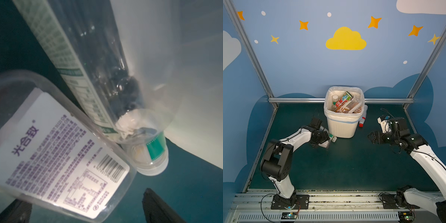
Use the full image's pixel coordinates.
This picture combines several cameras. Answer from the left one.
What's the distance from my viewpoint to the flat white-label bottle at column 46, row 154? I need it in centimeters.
6.5 cm.
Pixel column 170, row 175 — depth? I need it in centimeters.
24.2 cm.
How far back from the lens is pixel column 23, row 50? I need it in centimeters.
8.3 cm.
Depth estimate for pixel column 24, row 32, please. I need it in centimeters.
8.2 cm.
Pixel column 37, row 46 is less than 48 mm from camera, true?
Nope.
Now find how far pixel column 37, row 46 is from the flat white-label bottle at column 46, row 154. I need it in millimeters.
75 mm.
